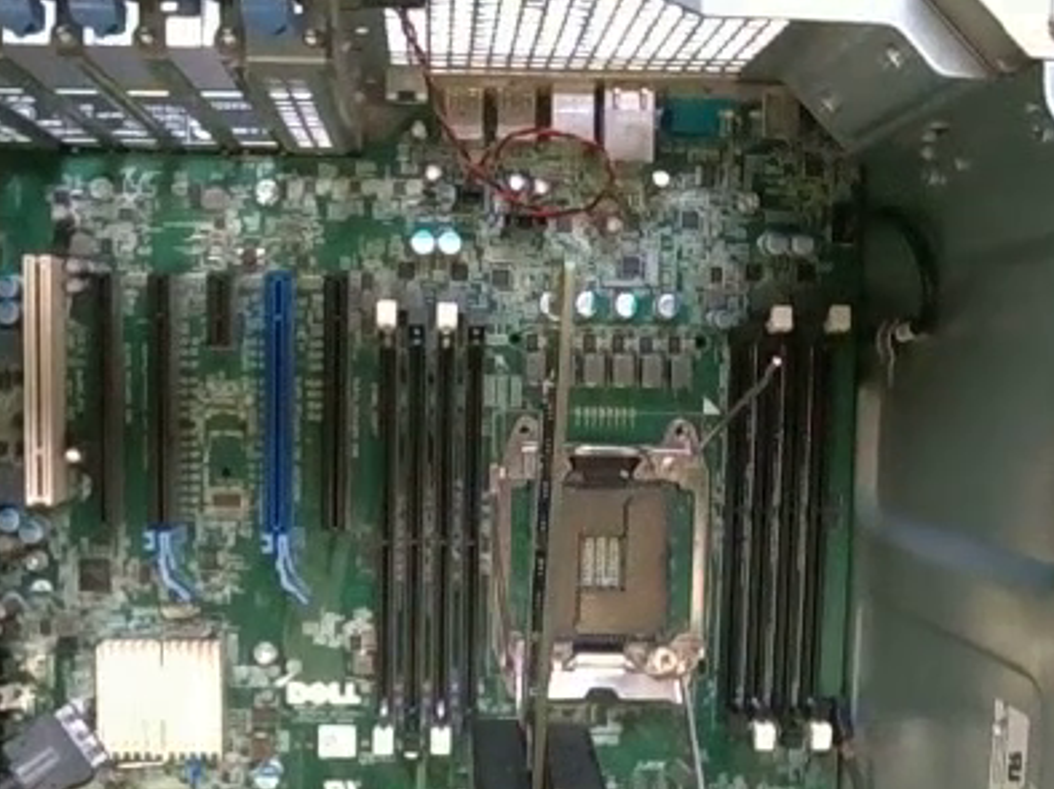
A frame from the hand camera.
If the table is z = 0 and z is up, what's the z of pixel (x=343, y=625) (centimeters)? It's 0 centimeters up.
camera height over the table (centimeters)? The camera is at 38 centimeters.
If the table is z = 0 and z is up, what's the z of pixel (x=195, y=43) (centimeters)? Its height is 12 centimeters.
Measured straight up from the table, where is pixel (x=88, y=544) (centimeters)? Its height is 0 centimeters.
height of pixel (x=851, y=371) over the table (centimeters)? Its height is 2 centimeters.
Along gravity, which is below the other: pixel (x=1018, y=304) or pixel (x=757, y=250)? Pixel (x=757, y=250) is lower.
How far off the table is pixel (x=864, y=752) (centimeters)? It's 2 centimeters up.
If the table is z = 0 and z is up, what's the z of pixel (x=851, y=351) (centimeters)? It's 2 centimeters up.
